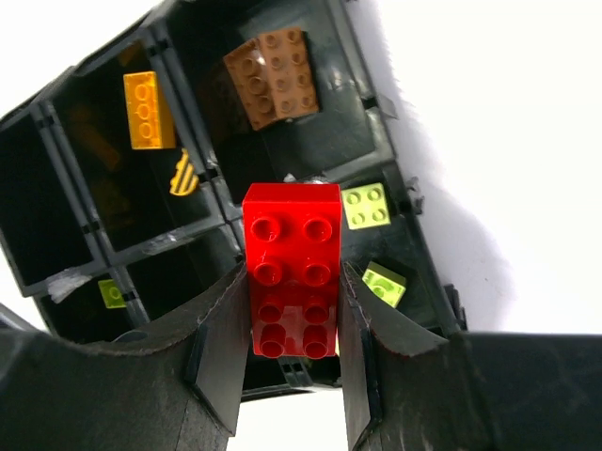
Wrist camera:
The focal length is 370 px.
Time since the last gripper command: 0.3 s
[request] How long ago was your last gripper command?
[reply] My last gripper command was 0.3 s ago.
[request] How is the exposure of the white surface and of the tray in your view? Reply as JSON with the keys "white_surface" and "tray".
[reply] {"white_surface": "very bright", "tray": "dark"}
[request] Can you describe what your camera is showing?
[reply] A red toy brick is held between my dark gripper fingers above a black compartmented tray containing brown, orange, yellow and green toy bricks on a white surface.
[request] 1.3 centimeters wide hole, the red brick at (292,268) pass or not
(yes/no)
[reply] no
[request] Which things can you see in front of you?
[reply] I can see a black divided tray, toy bricks in several colours, a white surface and my gripper fingers.
